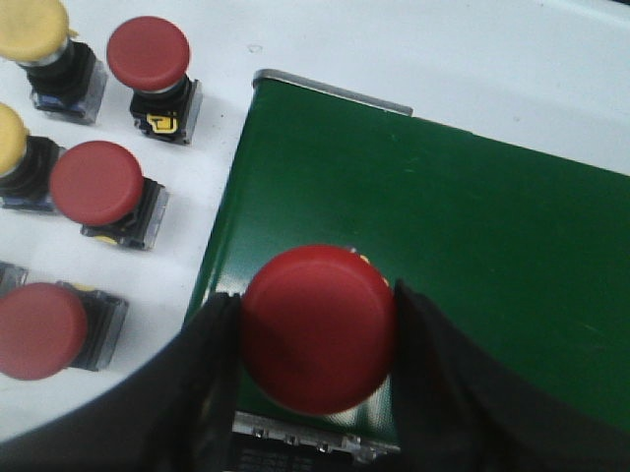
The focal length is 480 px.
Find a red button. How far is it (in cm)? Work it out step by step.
Position in the image: (318, 317)
Edge pixels: (318, 245), (318, 414)
Size in the image = 414 - 245 = 169 px
Actual size: about 4.0 cm
Distance from the camera = focal length * actual size / size in the image = 480 * 4.0 / 169 = 11.4 cm
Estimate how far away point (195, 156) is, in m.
0.296
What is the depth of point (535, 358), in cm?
22.0
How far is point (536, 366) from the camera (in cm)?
21.9
